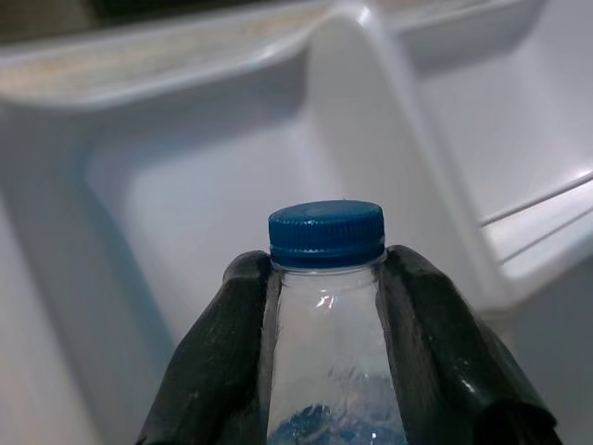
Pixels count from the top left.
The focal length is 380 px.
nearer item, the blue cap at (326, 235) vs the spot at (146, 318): blue cap at (326, 235)
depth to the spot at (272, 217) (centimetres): 9
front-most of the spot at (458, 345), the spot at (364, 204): spot at (458, 345)
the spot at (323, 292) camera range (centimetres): 9
